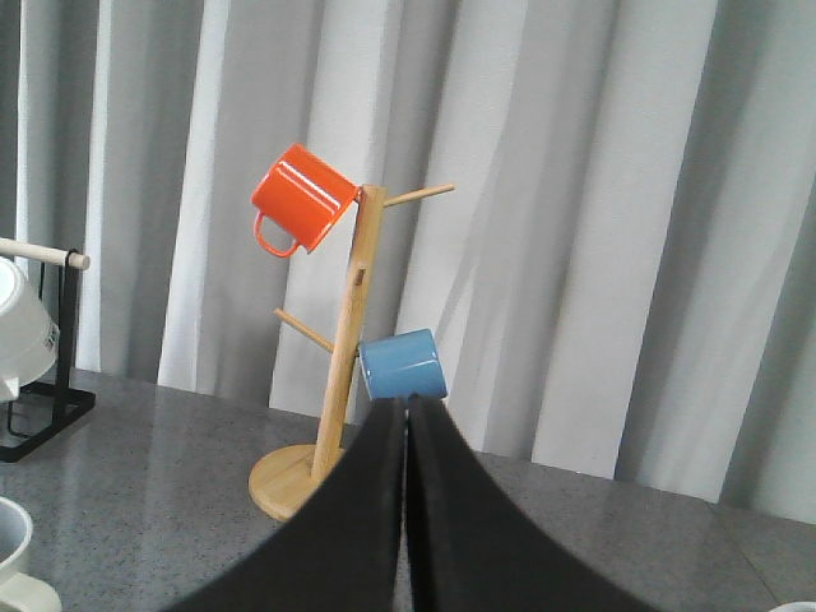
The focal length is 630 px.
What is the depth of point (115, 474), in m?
0.563
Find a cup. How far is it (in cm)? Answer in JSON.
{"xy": [301, 194], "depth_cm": 51.8}
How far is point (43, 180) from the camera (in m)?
0.719
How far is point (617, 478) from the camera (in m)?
0.742
